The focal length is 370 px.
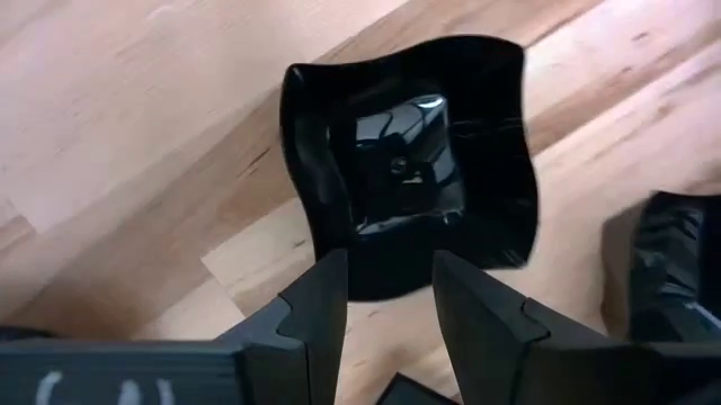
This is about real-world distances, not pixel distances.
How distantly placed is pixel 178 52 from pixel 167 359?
0.14 m

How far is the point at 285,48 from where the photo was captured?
0.15 metres

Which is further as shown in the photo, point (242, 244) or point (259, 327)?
point (242, 244)

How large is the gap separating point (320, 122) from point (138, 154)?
82 mm

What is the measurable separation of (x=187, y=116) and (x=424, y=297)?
13.4 cm

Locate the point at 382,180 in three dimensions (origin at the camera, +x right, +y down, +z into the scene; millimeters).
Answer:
(7, -10, 140)

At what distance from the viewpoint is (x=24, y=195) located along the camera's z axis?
14.8 cm

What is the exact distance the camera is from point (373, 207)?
0.14 m

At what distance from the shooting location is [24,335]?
142 millimetres

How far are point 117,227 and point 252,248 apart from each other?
57 millimetres

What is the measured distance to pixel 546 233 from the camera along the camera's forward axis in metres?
0.18

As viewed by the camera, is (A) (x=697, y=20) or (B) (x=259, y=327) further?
(A) (x=697, y=20)

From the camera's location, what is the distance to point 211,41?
14.6 centimetres

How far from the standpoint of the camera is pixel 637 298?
159 millimetres

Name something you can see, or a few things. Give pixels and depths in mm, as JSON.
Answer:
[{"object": "wavy-edged square plate", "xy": [406, 169], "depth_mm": 140}]

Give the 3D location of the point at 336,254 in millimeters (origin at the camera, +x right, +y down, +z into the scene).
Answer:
(-7, 13, 100)

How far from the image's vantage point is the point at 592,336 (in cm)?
6.1

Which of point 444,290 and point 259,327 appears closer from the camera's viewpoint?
point 259,327
